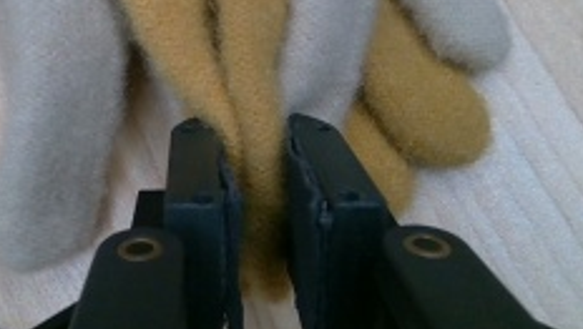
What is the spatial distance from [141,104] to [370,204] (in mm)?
59

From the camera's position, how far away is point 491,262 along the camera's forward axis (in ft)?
0.418

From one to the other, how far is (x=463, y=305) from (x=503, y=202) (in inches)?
2.86

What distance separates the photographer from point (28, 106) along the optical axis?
0.085m

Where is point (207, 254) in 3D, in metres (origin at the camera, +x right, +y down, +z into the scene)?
(-0.011, 0.012, 0.071)

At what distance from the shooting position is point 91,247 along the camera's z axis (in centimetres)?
9.9

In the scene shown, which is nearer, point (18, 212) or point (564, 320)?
point (18, 212)

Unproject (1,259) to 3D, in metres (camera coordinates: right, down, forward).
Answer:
(-0.063, 0.021, 0.112)

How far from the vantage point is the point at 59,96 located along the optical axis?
0.086 metres

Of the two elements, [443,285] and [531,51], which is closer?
[443,285]

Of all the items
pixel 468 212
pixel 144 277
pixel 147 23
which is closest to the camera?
pixel 144 277

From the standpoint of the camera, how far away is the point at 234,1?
0.289 ft

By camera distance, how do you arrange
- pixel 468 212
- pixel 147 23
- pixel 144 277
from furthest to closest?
pixel 468 212
pixel 147 23
pixel 144 277

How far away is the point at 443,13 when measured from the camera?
3.80 inches

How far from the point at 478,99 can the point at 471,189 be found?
0.96 inches

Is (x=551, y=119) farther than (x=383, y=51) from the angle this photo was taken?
Yes

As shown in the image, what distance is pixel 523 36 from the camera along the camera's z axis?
0.130 meters

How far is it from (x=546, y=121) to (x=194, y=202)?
0.301 ft

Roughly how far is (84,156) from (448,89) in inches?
2.55

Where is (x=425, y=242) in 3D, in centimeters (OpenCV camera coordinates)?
(1.6, 0.9, 7.1)

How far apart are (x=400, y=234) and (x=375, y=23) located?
40mm

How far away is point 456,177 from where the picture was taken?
127 mm

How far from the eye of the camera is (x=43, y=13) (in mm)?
81
